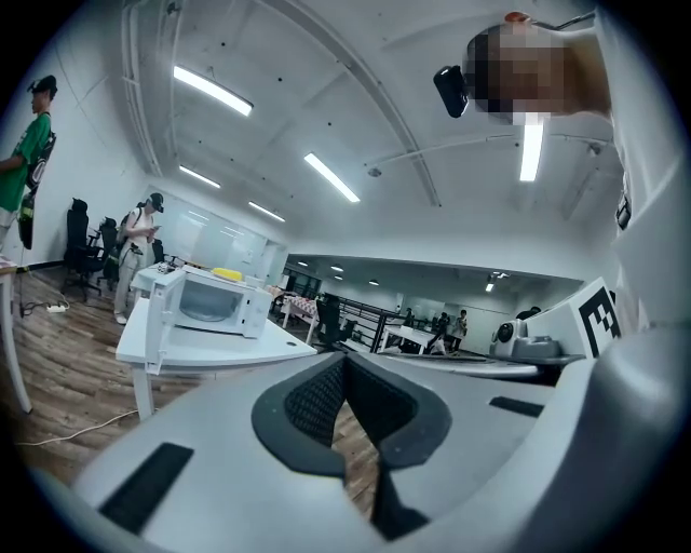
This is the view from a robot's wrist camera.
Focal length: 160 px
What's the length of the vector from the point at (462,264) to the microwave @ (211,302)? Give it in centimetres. 336
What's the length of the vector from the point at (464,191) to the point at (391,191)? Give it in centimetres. 154
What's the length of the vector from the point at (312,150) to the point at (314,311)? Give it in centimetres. 328
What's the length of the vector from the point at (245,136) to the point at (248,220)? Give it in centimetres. 292
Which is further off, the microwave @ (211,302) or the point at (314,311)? point at (314,311)
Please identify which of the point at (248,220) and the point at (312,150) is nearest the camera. point at (312,150)
